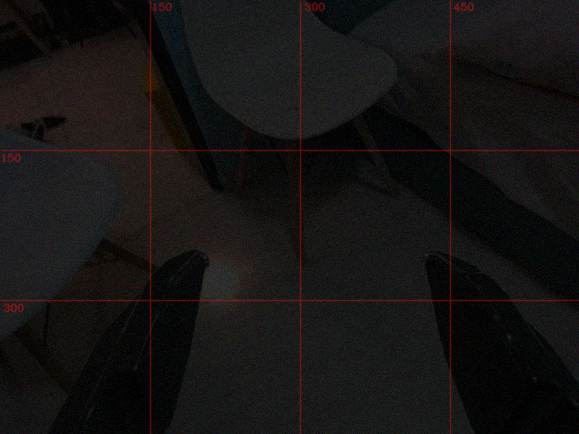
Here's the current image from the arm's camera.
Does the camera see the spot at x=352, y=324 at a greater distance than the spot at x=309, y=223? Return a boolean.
False
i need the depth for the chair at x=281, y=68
0.892 m.
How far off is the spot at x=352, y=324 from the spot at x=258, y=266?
0.291 m.
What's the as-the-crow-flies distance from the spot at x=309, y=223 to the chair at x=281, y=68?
0.420 m.
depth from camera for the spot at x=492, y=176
0.737 m.
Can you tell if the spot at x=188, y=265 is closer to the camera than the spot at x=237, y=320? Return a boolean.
True
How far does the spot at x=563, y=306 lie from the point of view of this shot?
0.798 m.
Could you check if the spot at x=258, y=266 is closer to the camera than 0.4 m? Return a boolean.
False
